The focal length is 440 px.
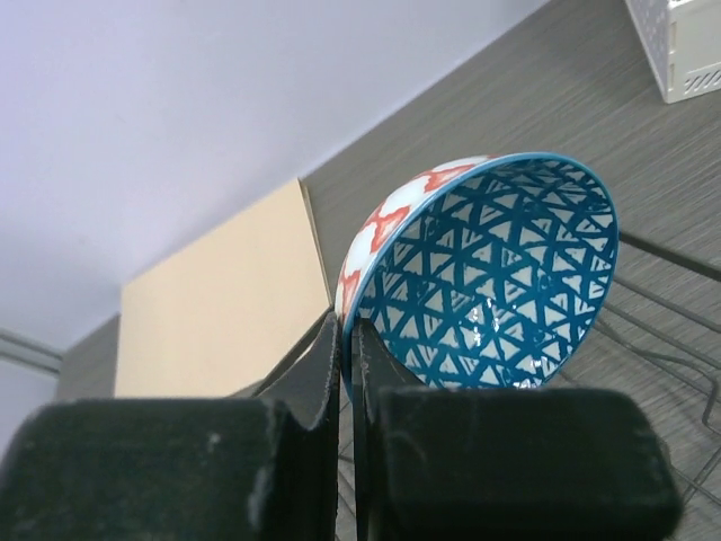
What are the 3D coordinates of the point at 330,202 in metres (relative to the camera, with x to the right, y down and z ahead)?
(-0.036, -0.082, 0.516)

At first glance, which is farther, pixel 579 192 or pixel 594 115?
pixel 594 115

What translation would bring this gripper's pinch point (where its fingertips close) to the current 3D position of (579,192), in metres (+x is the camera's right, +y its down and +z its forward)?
(0.081, -0.047, 0.008)

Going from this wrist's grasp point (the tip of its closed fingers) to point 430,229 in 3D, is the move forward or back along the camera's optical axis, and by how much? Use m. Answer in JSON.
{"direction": "forward", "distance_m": 0.031}

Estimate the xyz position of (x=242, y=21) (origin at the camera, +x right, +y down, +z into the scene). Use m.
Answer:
(-0.117, -0.246, 0.430)

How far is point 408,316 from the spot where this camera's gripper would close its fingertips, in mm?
48

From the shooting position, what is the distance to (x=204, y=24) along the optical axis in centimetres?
42.2

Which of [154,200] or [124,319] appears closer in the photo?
[154,200]

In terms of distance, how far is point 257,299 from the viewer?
48.6cm

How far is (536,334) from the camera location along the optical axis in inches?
7.54

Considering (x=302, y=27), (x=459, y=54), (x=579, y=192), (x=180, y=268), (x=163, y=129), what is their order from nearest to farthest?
(x=579, y=192) → (x=302, y=27) → (x=163, y=129) → (x=459, y=54) → (x=180, y=268)

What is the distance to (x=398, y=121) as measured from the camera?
1.736 feet

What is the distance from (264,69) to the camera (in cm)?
46.6

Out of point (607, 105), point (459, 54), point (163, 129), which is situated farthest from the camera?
point (459, 54)

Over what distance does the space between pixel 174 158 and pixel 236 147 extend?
71mm

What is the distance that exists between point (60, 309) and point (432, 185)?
643 mm

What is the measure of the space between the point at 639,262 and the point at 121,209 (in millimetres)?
537

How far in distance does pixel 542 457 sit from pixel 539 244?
16.3 cm

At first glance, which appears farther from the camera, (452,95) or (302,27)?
(452,95)

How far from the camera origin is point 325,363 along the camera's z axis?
10.1cm

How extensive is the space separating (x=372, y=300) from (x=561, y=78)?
1.257 feet

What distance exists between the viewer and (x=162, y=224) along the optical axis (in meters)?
0.558

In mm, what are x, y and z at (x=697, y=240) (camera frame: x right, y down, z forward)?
(233, -22, 303)

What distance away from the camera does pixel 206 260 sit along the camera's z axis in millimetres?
554

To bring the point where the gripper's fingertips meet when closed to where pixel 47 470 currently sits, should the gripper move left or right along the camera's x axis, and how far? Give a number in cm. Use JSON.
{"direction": "left", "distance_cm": 1.8}

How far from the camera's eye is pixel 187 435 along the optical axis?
1.26 inches

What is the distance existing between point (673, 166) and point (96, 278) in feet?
2.133
